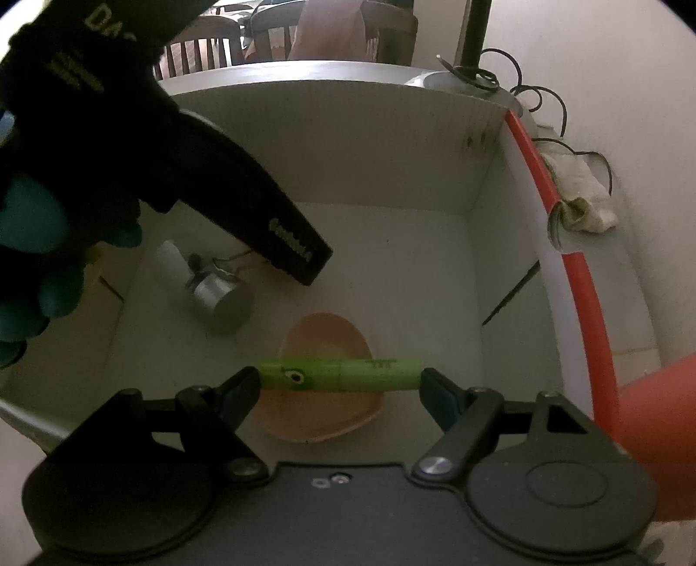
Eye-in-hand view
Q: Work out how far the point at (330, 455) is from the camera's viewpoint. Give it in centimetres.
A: About 15.8 centimetres.
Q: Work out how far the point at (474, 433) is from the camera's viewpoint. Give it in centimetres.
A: About 6.5 centimetres.
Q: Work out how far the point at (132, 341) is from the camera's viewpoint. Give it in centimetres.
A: About 18.1 centimetres.
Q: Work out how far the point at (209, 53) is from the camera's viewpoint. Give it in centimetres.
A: About 66.0 centimetres.
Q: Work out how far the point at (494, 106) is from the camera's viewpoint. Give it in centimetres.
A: About 15.7 centimetres.
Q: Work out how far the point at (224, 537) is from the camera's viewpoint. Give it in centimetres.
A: About 3.7 centimetres.
